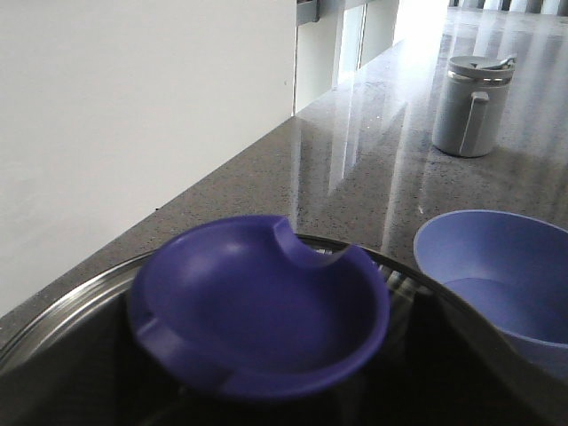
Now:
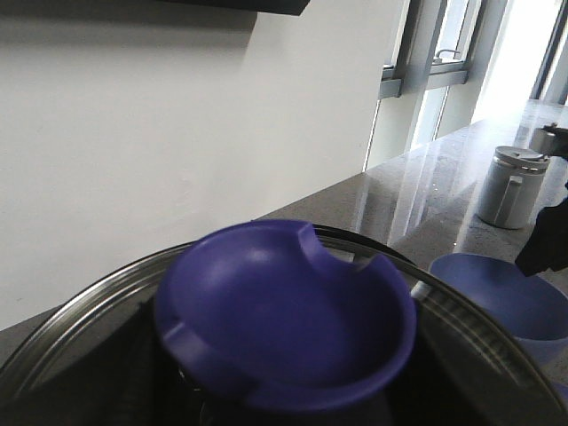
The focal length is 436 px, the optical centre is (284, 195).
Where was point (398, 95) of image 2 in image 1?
[316, 19]
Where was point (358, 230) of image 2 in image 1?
[298, 194]
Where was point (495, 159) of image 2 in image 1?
[450, 74]
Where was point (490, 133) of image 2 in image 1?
[420, 48]
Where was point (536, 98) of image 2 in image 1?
[455, 5]
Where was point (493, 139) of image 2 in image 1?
[425, 54]
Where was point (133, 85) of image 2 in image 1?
out of view
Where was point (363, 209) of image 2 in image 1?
[302, 165]
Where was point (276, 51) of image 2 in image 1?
out of view
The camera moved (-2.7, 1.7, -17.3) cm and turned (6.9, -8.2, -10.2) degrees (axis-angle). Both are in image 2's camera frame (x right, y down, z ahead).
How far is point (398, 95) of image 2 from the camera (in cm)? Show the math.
In image 1: (316, 19)
Lens distortion: small
With the camera's turn undone = (316, 19) rotated by (-6.9, 8.2, 10.2) degrees = (403, 87)
Shift in y = 87 - 95 = -8 px, too small to triangulate
Estimated depth ≈ 166.8 cm
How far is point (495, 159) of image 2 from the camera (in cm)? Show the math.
In image 1: (450, 74)
Lens distortion: small
With the camera's turn undone = (450, 74) rotated by (-6.9, 8.2, 10.2) degrees = (537, 160)
Shift in x = 537 - 495 = 42 px
Pixels from centre = 537 - 284 = 253 px
Depth = (focal length * move right - pixels from centre * move ahead) / shift = (436 * (-2.7) - 253 * (-17.3)) / 42 = (-1177.2 - (-4376.9)) / 42 = 3199.7 / 42 = 76.2 cm
